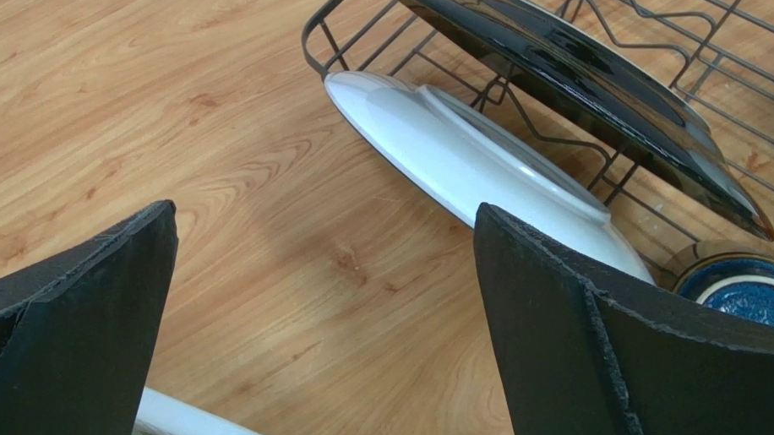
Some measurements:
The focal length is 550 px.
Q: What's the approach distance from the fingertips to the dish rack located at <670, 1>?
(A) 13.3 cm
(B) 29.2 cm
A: B
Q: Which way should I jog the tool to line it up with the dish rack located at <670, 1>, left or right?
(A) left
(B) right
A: B
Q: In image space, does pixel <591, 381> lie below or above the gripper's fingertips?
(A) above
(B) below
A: B
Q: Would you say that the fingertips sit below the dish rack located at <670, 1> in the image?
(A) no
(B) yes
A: B
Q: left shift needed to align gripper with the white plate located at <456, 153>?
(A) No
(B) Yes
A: A
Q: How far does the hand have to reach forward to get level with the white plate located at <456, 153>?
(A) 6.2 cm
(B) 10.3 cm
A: A
